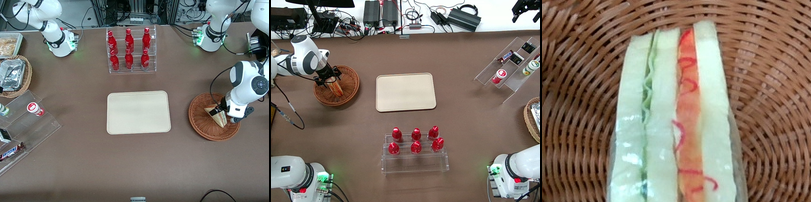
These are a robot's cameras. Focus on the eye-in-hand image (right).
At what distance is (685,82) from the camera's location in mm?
170

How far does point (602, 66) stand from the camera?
0.223 meters

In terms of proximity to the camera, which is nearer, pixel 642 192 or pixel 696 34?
pixel 642 192

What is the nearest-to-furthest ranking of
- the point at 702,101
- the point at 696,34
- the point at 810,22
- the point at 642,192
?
the point at 642,192 < the point at 702,101 < the point at 696,34 < the point at 810,22

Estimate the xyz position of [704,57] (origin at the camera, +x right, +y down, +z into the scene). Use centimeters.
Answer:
(1.4, -2.0, 17.7)

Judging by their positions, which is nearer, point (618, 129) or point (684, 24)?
point (618, 129)

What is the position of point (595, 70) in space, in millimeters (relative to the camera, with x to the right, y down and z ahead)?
(-46, -17, 223)

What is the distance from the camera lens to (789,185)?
223mm

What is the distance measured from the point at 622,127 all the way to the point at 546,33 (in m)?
0.080

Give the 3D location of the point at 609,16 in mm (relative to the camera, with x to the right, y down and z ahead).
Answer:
(-37, -47, 217)

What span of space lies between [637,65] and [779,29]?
0.084m

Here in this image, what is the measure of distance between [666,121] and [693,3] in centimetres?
8.4

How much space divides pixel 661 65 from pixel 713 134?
4.6 centimetres

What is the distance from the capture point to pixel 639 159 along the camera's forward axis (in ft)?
0.497

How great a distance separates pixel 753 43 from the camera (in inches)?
8.34

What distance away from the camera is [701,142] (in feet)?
0.499

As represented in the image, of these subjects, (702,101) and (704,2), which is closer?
(702,101)

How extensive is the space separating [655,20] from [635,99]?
0.066 m

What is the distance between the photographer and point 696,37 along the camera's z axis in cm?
18.4

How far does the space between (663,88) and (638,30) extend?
0.197 feet

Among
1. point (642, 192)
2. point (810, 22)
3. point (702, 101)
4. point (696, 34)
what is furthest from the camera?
point (810, 22)

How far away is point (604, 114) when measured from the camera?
229 millimetres

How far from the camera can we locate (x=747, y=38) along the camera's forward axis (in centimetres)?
21.2
